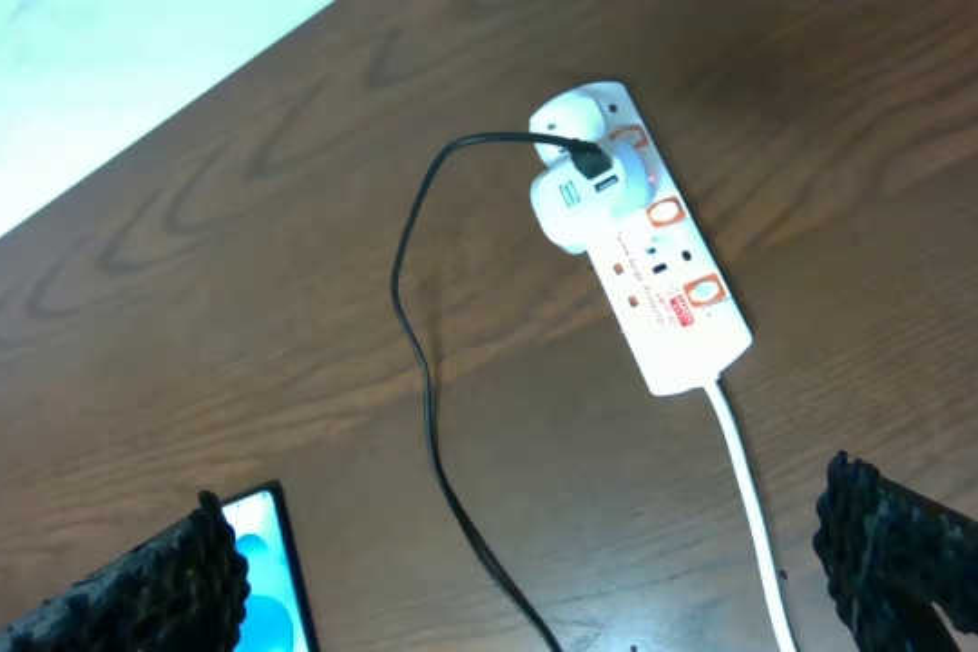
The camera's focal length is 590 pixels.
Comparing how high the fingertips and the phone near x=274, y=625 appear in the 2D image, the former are higher.
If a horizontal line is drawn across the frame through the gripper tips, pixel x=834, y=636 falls below it.
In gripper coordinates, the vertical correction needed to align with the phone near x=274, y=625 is 31.8 centimeters down.
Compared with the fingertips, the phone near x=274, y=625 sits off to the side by 17.8 centimeters to the left.
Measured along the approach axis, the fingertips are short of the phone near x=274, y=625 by 23.2 centimeters.
